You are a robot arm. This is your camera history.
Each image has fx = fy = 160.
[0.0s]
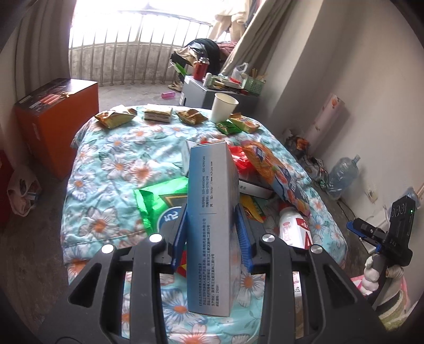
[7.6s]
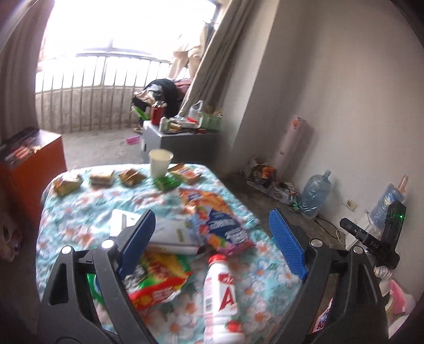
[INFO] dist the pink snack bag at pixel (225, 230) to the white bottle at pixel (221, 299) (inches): 7
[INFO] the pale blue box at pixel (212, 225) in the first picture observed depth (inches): 4
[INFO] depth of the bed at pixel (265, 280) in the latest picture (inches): 11
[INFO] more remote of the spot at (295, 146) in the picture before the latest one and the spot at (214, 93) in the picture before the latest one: spot at (295, 146) in the picture before the latest one
